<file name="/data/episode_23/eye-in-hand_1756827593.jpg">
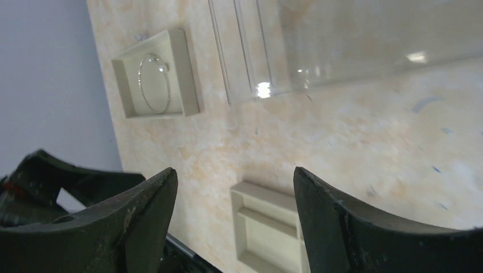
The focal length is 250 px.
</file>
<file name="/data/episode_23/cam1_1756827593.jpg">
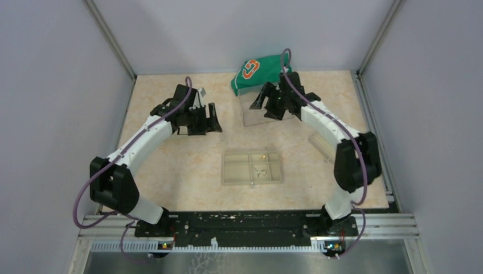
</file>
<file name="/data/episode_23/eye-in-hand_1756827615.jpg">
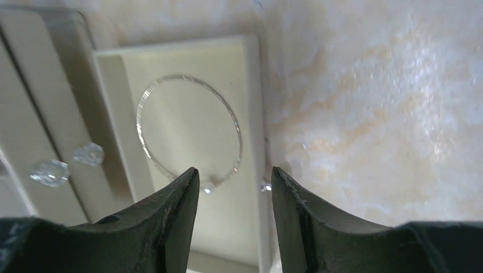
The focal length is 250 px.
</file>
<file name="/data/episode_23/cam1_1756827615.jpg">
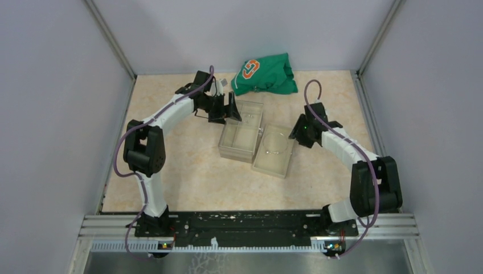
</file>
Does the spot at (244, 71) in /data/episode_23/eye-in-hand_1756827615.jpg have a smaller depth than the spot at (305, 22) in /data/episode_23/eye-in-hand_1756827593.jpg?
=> yes
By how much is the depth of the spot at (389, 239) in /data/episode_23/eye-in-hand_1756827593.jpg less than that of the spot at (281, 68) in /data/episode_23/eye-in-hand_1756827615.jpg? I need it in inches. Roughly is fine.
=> 5 inches
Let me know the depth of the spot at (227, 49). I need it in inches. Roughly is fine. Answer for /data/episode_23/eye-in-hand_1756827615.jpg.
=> approx. 7 inches
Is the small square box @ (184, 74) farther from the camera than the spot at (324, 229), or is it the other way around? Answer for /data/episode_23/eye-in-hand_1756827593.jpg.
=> the small square box @ (184, 74)
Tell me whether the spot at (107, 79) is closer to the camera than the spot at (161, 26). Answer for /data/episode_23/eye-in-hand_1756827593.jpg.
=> no
